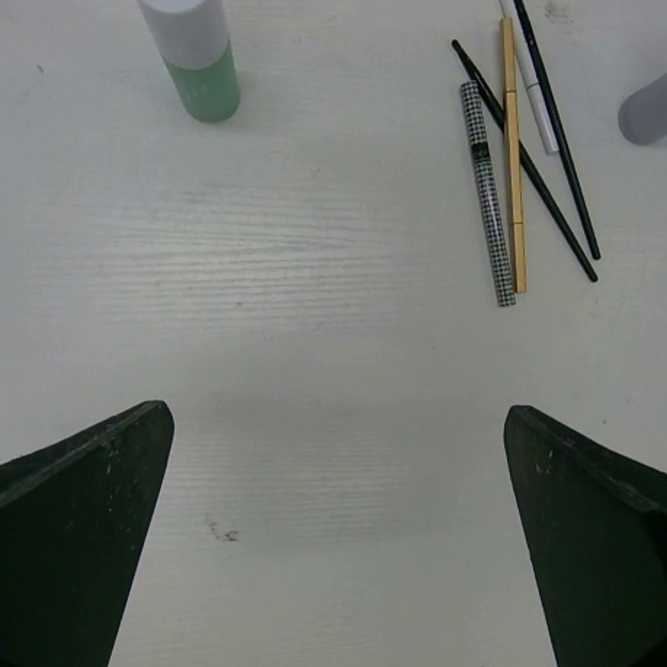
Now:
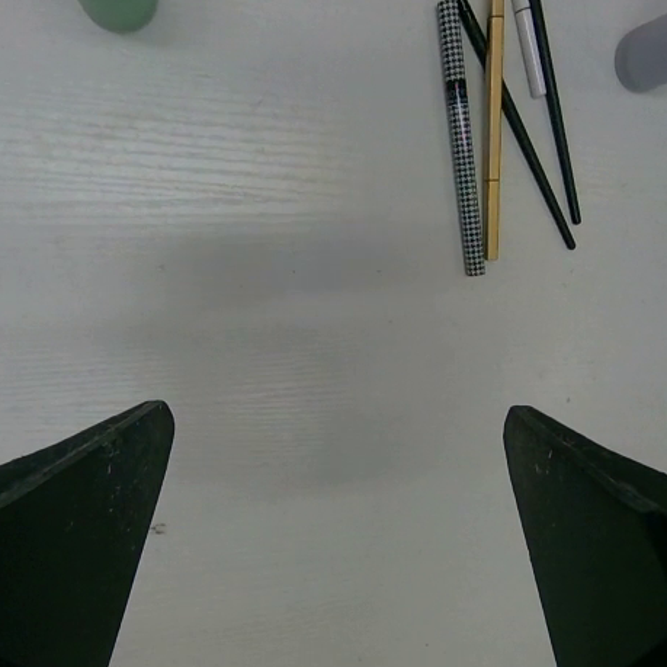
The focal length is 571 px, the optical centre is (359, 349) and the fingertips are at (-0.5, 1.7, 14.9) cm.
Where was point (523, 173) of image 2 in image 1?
[544, 217]
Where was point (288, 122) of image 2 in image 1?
[342, 184]
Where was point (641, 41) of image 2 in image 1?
[637, 103]
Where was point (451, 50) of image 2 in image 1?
[473, 120]
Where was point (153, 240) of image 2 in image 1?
[232, 282]
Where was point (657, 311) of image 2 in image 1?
out of view
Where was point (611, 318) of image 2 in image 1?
[638, 344]
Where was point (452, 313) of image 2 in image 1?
[488, 340]
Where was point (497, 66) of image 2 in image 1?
[514, 130]
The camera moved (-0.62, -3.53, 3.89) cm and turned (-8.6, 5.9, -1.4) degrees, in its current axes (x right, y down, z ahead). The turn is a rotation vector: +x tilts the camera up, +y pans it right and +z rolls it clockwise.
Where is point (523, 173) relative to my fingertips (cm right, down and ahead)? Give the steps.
Same point in image 1: (544, 217)
Lens distortion: small
Corrected for the turn = (544, 217) rotated by (8.6, -5.9, 1.4) degrees = (492, 132)
Disparity in y = 132 - 173 = -41 px
Pixels from centre = 132 - 349 = -217 px
Depth = (focal length · move down - pixels from centre · move ahead) / disparity = (571 · (-3.53) - (-217) · 3.89) / (-41) = (-2015.63 - (-844.13)) / (-41) = -1171.5 / (-41) = 28.6 cm
Right of the camera = (x - centre x) · depth / focal length = (523 - 359) · 28.6 / 571 = 8.2 cm
Down from the camera = (y - centre y) · depth / focal length = (173 - 349) · 28.6 / 571 = -8.8 cm
From the fingertips = (right, down, depth) - fingertips = (8.2, -8.8, 28.6) - (-0.5, 1.7, 14.9) = (8.7, -10.5, 13.7) cm
Is that point where the fingertips would close? no
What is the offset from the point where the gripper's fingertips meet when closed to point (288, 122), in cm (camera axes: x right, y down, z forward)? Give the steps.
Same point in image 1: (342, 184)
Lens distortion: small
Corrected for the turn = (342, 184) rotated by (8.6, -5.9, 1.4) degrees = (285, 83)
Disparity in y = 83 - 122 = -39 px
Pixels from centre = 83 - 349 = -266 px
Depth = (focal length · move down - pixels from centre · move ahead) / disparity = (571 · (-3.53) - (-266) · 3.89) / (-39) = (-2015.63 - (-1034.74)) / (-39) = -980.89 / (-39) = 25.2 cm
Right of the camera = (x - centre x) · depth / focal length = (288 - 359) · 25.2 / 571 = -3.1 cm
Down from the camera = (y - centre y) · depth / focal length = (122 - 349) · 25.2 / 571 = -10.0 cm
From the fingertips = (right, down, depth) - fingertips = (-3.1, -10.0, 25.2) - (-0.5, 1.7, 14.9) = (-2.6, -11.7, 10.3) cm
Is that point where the fingertips would close? no
